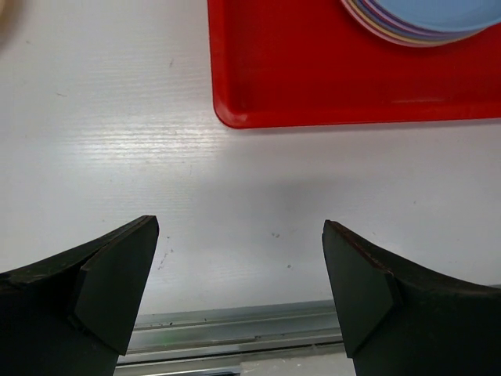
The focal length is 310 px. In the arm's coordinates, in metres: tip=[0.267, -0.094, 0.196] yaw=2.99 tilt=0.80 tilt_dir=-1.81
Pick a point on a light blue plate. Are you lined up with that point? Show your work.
Light blue plate: at (446, 16)
Spot straight below the gripper: (230, 191)
Offset right in the image ≈ 0.203 m
Offset up in the image ≈ 0.170 m
Image right, in the arm's axes = (cos(yaw), sin(yaw)) = (cos(2.99), sin(2.99)) = (-0.989, 0.151)
Image up, in the arm's axes = (-sin(yaw), cos(yaw)) = (-0.151, -0.989)
Move = offset right · image right + offset up · image up = 0.203 · (-0.989, 0.151) + 0.170 · (-0.151, -0.989) = (-0.226, -0.137) m
Goal = tip + move = (0.267, -0.094) + (-0.226, -0.137) = (0.041, -0.231) m
Distance to move = √((-0.226)² + (-0.137)²) = 0.264 m
Lined up (within 0.02 m)? 0.264 ≥ 0.02, so no
